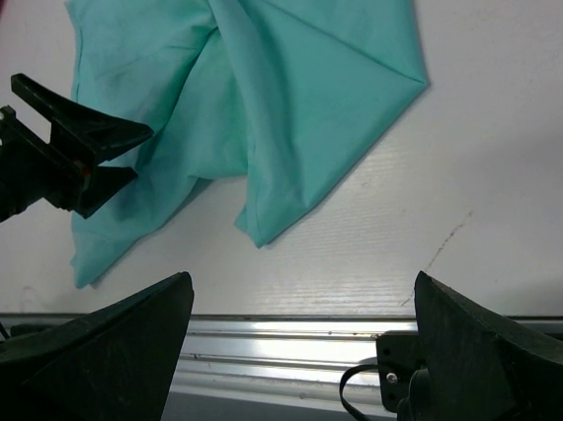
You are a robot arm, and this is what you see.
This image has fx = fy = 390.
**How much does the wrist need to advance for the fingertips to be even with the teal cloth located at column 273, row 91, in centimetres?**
26.8 centimetres

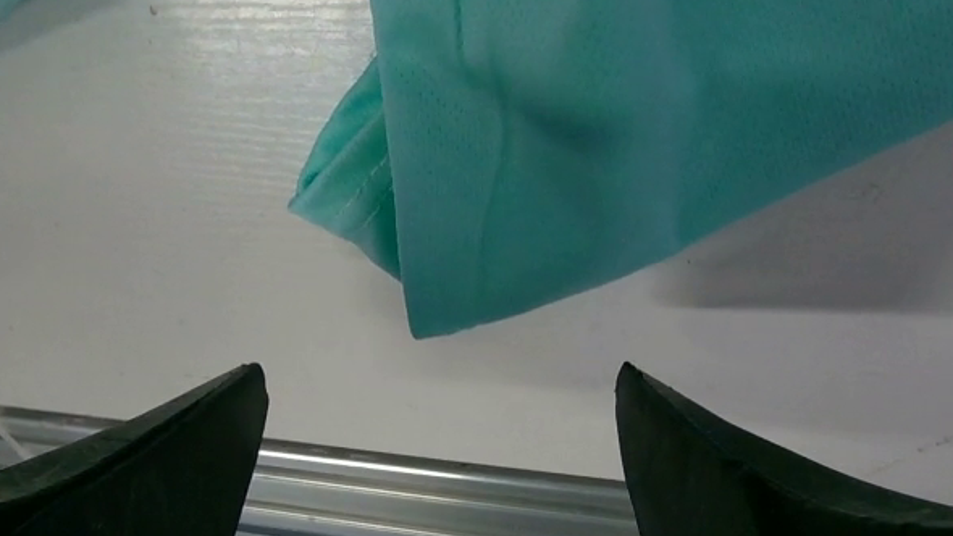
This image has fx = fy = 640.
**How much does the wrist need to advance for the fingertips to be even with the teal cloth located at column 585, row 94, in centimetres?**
2.2 centimetres

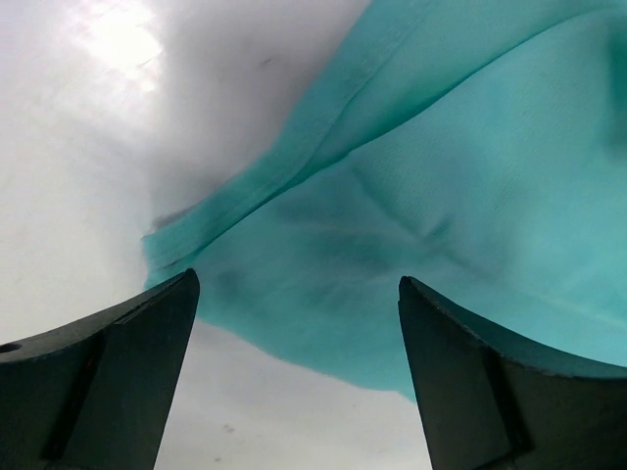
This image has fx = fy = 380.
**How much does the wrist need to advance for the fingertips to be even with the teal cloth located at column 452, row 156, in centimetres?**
3.2 centimetres

